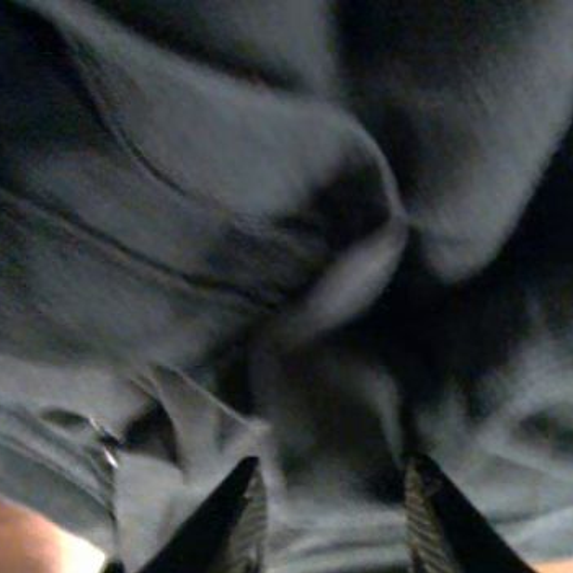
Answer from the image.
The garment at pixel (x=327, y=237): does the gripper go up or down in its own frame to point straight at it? It's up.
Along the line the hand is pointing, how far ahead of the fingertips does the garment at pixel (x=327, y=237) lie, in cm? Looks like 3.1 cm.
